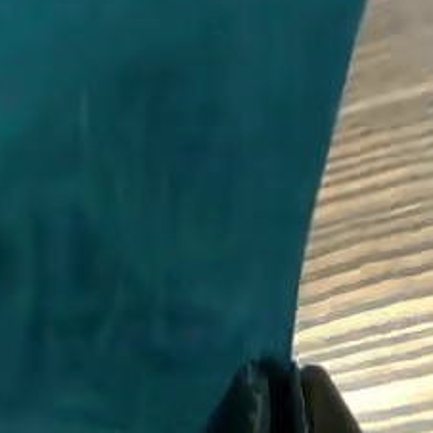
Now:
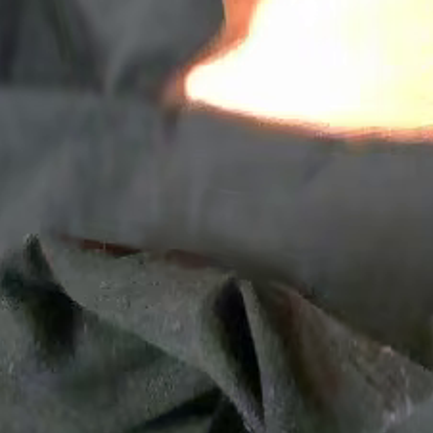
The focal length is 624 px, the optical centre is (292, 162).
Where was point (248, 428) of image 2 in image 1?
on the gripper
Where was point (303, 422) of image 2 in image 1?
on the gripper
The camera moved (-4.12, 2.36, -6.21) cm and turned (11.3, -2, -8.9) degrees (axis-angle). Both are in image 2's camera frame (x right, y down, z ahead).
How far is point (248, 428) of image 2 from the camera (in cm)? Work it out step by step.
Match in image 1: it moves with the camera, so can't triangulate
Estimated depth ≈ 7.0 cm
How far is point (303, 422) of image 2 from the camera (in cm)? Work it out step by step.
Match in image 1: it moves with the camera, so can't triangulate
Estimated depth ≈ 7.1 cm
